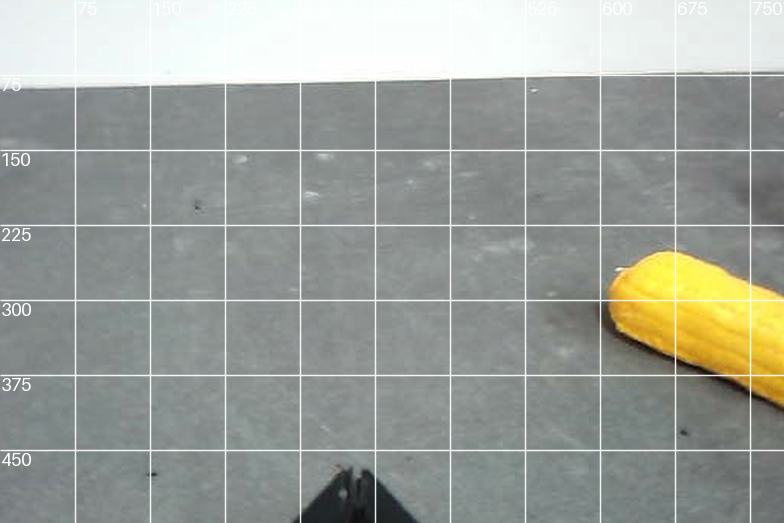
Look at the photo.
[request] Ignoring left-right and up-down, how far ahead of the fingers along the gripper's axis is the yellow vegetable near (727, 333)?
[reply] About 6.9 in, forward only.
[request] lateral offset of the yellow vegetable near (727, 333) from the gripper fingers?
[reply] Something like 6.4 in right.
